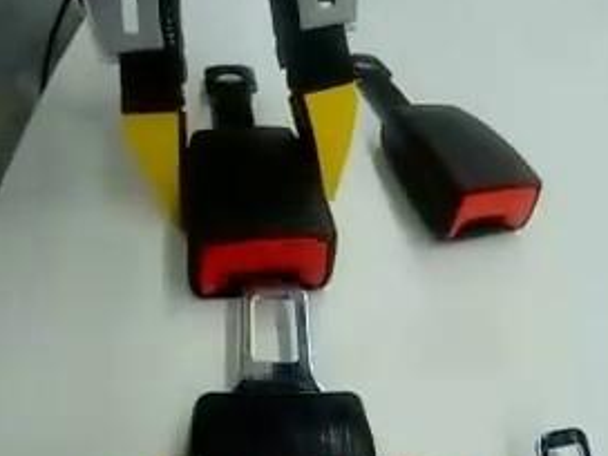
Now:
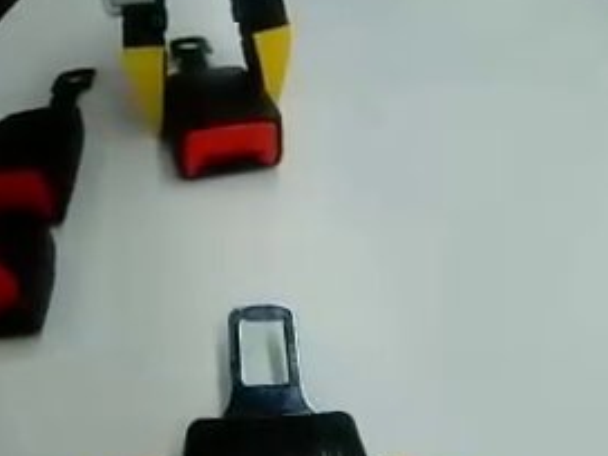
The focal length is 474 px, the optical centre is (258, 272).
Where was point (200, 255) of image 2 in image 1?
[474, 335]
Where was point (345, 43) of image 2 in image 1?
[508, 76]
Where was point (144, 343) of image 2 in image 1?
[448, 444]
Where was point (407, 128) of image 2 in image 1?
[593, 187]
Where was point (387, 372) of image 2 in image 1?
out of view
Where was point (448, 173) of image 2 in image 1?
out of view
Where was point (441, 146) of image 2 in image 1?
out of view
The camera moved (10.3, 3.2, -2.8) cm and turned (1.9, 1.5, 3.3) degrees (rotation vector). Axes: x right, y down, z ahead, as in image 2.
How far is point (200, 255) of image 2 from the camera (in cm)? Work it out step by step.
Same point in image 1: (474, 335)
Lens distortion: too large to triangulate
Depth by eye ≈ 19.6 cm
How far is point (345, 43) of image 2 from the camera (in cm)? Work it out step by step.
Same point in image 1: (508, 76)
Lens distortion: too large to triangulate
Depth by eye ≈ 33.5 cm
